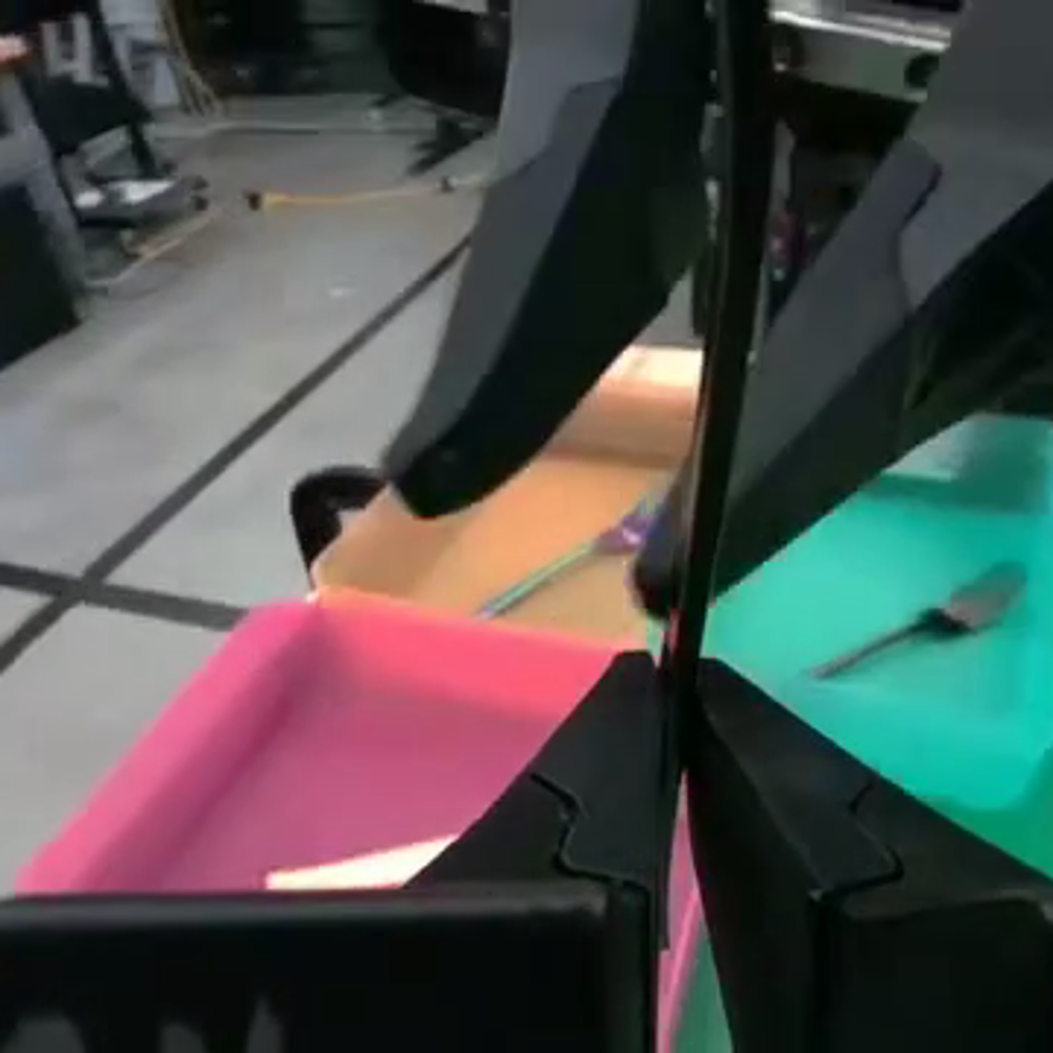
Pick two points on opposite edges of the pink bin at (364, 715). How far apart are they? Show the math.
Real size ≈ 13.0 cm
Edge pixels: (313, 603), (317, 866)
Size in pixels = √((317 - 313)² + (866 - 603)²) = 263 px
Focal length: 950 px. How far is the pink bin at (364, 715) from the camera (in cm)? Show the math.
Depth = focal length × real size / size in pixels = 950 × 13.0 / 263 = 47.0 cm
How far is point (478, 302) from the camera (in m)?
0.10
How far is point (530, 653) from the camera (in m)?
0.45
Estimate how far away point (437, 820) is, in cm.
44.5
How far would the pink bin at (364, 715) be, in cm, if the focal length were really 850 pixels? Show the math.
Depth = focal length × real size / size in pixels = 850 × 13.0 / 263 = 42.0 cm
